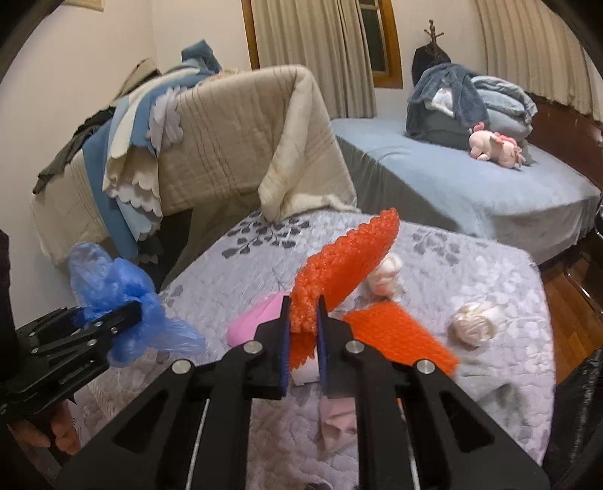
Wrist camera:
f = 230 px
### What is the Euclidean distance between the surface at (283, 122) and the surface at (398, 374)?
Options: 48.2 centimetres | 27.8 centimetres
48.2 centimetres

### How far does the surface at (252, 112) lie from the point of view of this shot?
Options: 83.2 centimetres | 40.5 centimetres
40.5 centimetres

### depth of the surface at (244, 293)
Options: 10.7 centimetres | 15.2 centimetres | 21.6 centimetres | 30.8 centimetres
30.8 centimetres

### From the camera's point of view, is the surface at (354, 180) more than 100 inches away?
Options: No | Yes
No

